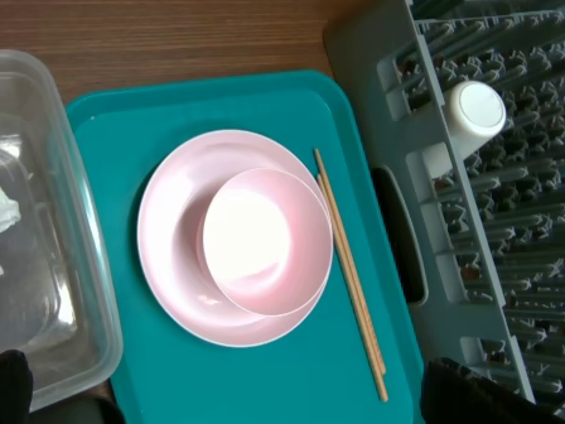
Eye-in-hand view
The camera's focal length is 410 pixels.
Does the extended centerline of the gripper come within 0.05 m of the pink plate seen at column 225, row 152? (Y/N)

Y

How far does the hand need to go straight ahead to be even with the pink plate seen at column 225, row 152?

approx. 0.285 m

Would you say the pink bowl seen at column 267, row 235 is less than 0.6 m from the gripper's fingertips? (Y/N)

Y

